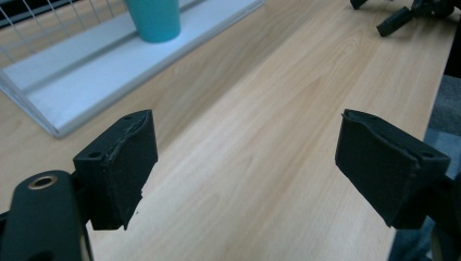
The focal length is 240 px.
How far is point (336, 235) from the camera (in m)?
0.178
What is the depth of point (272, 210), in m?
0.192
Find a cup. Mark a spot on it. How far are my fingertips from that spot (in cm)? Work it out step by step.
Where the fingertips would meet: at (251, 134), depth: about 11.2 cm
Cup: at (153, 19), depth: about 30.1 cm
Forward = object depth - fingertip depth = 30.1 - 11.2 = 18.9 cm
Right of the fingertips: about -10.8 cm
Down from the fingertips: about -14.5 cm
Total distance = sqrt(forward^2 + right^2 + down^2) = sqrt(18.9^2 + (-10.8)^2 + (-14.5)^2) = 26.2 cm
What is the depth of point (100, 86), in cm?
27.4
